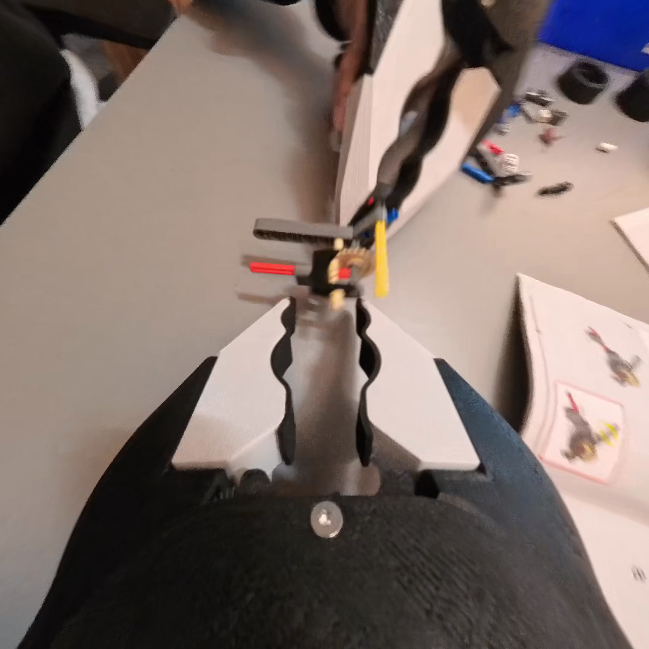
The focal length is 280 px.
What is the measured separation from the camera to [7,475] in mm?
120

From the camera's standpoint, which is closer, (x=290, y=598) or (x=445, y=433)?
(x=290, y=598)

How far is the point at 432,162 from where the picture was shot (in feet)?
0.466

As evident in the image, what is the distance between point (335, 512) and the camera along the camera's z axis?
0.168 ft

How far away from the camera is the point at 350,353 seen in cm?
15.8

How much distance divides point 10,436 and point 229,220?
0.150 metres

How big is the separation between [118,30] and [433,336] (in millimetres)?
408

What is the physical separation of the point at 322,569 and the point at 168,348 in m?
0.133

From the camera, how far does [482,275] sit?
0.612 feet

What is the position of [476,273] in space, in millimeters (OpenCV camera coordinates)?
(103, -34, 187)

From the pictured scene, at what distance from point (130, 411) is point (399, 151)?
0.670ft

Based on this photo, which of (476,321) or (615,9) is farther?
(615,9)

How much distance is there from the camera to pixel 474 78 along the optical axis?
5.34 inches

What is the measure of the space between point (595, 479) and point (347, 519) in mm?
164

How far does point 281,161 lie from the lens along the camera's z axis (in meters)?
0.196

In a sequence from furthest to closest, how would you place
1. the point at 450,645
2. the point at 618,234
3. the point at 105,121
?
the point at 618,234 > the point at 105,121 > the point at 450,645

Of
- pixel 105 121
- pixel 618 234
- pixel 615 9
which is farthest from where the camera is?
pixel 615 9

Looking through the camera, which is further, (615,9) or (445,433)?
(615,9)

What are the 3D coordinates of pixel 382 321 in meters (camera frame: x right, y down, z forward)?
(0.023, -0.001, 0.112)

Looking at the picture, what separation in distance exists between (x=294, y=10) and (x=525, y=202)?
0.266 metres

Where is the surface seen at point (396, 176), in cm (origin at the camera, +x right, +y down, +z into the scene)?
(4.4, -8.9, 16.7)

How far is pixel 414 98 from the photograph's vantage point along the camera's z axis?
0.166 metres

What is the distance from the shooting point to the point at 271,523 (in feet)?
0.160
